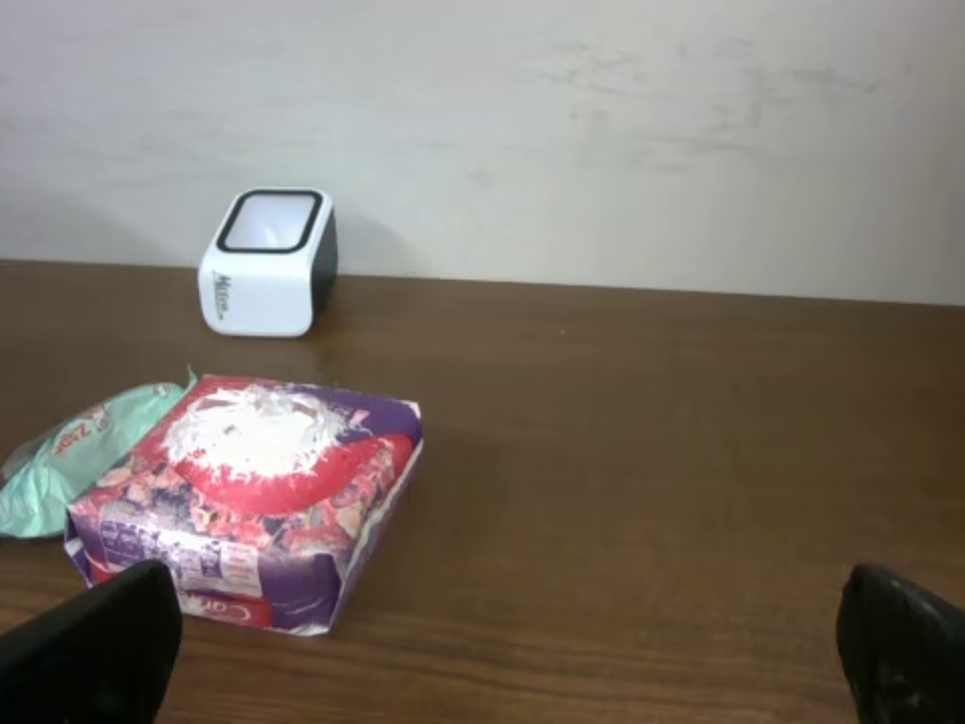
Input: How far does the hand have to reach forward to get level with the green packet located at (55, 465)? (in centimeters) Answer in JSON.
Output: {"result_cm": 19.8}
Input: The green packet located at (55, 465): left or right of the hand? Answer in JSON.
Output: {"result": "left"}
